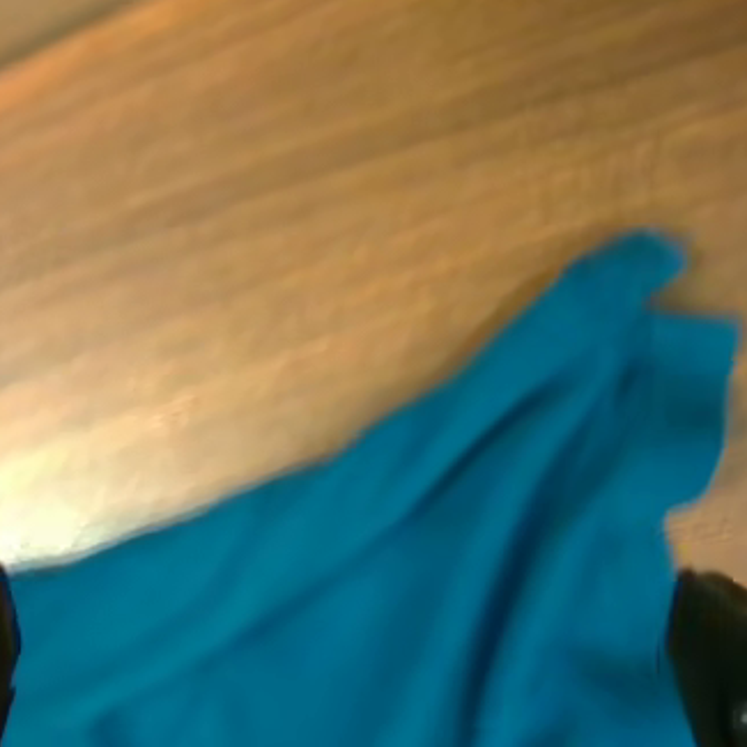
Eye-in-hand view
what's the forward distance to the blue fabric @ <414, 598> from the fingertips along the gripper's pointing direction
(in centimeters) Just the number. 10.8
what sideways move puts the gripper in line with the blue fabric @ <414, 598> (centimeters)? Just the number. Use signs: + is left. -1.7
